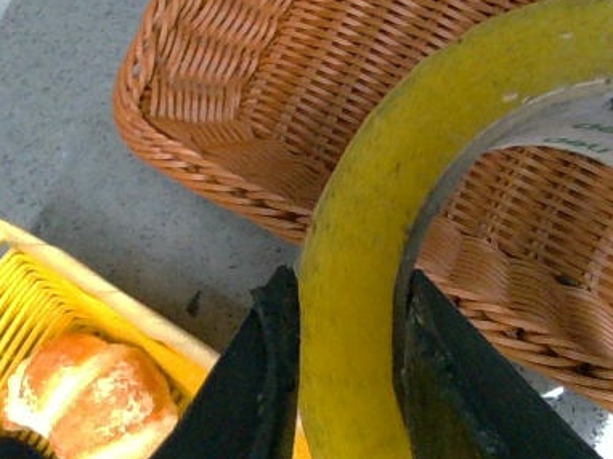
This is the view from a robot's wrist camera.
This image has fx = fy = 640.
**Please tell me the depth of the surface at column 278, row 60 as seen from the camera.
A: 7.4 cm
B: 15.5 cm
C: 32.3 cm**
C

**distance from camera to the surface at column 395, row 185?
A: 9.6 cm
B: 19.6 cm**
A

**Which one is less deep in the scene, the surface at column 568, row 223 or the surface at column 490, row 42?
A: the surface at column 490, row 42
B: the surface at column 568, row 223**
A

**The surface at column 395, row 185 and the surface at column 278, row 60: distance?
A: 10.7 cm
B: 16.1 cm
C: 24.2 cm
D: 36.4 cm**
C

